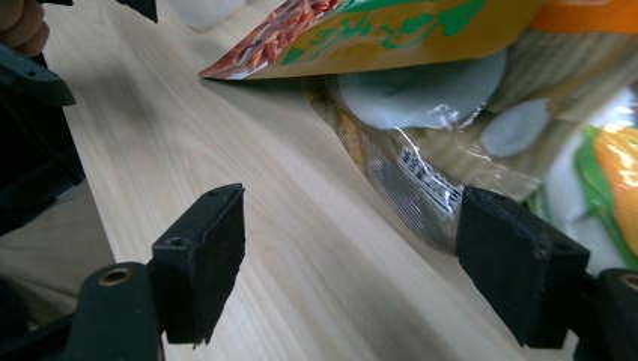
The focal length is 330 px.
* **relative depth point (116, 185) wrt point (384, 205):** 5 centimetres
* **point (227, 266) z distance from camera:** 8 centimetres
* **point (227, 266) ↔ point (384, 205) distance:** 10 centimetres
* **point (167, 265) distance to camera:** 6 centimetres
* **Distance (point (458, 142), point (393, 265)):** 6 centimetres
* **3D dist point (459, 328) to point (116, 185):** 21 centimetres
* **point (459, 328) depth from viewpoint:** 13 centimetres
